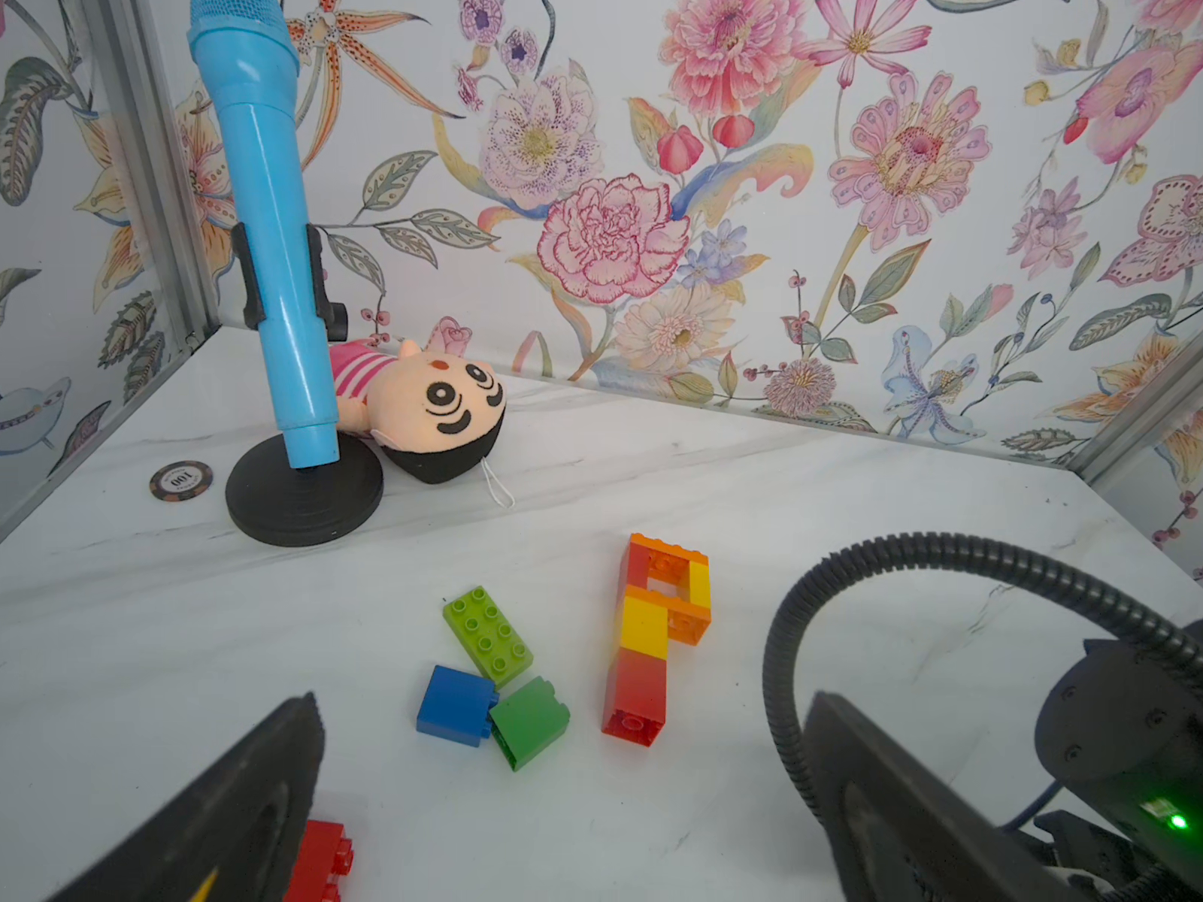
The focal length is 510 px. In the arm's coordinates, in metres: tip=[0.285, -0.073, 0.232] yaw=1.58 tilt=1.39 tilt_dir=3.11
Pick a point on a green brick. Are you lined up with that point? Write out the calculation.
Green brick: pixel (499, 652)
Where the gripper would land, going straight down: below the image
Offset right in the image ≈ 0.001 m
Offset up in the image ≈ 0.140 m
Image right, in the arm's axes = (cos(yaw), sin(yaw)) = (cos(1.58), sin(1.58)) = (-0.009, 1.000)
Image up, in the arm's axes = (-sin(yaw), cos(yaw)) = (-1.000, -0.009)
Move = offset right × image right + offset up × image up = 0.001 × (-0.009, 1.000) + 0.140 × (-1.000, -0.009) = (-0.140, 0.000) m
Target = tip + move = (0.285, -0.073) + (-0.140, 0.000) = (0.145, -0.073) m
Distance to move = √((-0.140)² + 0.000²) = 0.140 m
Lined up (within 0.02 m)? 0.140 ≥ 0.02, so no
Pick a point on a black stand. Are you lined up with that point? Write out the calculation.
Black stand: pixel (294, 509)
Where the gripper would land, going straight down: below the image
Offset right in the image ≈ -0.161 m
Offset up in the image ≈ 0.224 m
Image right, in the arm's axes = (cos(yaw), sin(yaw)) = (cos(1.58), sin(1.58)) = (-0.009, 1.000)
Image up, in the arm's axes = (-sin(yaw), cos(yaw)) = (-1.000, -0.009)
Move = offset right × image right + offset up × image up = -0.161 × (-0.009, 1.000) + 0.224 × (-1.000, -0.009) = (-0.223, -0.163) m
Target = tip + move = (0.285, -0.073) + (-0.223, -0.163) = (0.062, -0.236) m
Distance to move = √((-0.223)² + (-0.163)²) = 0.276 m
Lined up (within 0.02 m)? 0.276 ≥ 0.02, so no
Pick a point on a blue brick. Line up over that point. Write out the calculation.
Blue brick: pixel (459, 700)
Where the gripper would land, going straight down: below the image
Offset right in the image ≈ -0.020 m
Offset up in the image ≈ 0.105 m
Image right, in the arm's axes = (cos(yaw), sin(yaw)) = (cos(1.58), sin(1.58)) = (-0.009, 1.000)
Image up, in the arm's axes = (-sin(yaw), cos(yaw)) = (-1.000, -0.009)
Move = offset right × image right + offset up × image up = -0.020 × (-0.009, 1.000) + 0.105 × (-1.000, -0.009) = (-0.105, -0.021) m
Target = tip + move = (0.285, -0.073) + (-0.105, -0.021) = (0.180, -0.094) m
Distance to move = √((-0.105)² + (-0.021)²) = 0.107 m
Lined up before moving (within 0.02 m)? 0.107 ≥ 0.02, so no
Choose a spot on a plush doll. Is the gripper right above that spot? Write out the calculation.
Plush doll: pixel (419, 399)
Where the gripper would land, going straight down: below the image
Offset right in the image ≈ -0.084 m
Offset up in the image ≈ 0.283 m
Image right, in the arm's axes = (cos(yaw), sin(yaw)) = (cos(1.58), sin(1.58)) = (-0.009, 1.000)
Image up, in the arm's axes = (-sin(yaw), cos(yaw)) = (-1.000, -0.009)
Move = offset right × image right + offset up × image up = -0.084 × (-0.009, 1.000) + 0.283 × (-1.000, -0.009) = (-0.282, -0.087) m
Target = tip + move = (0.285, -0.073) + (-0.282, -0.087) = (0.003, -0.160) m
Distance to move = √((-0.282)² + (-0.087)²) = 0.295 m
Lined up (within 0.02 m)? 0.295 ≥ 0.02, so no
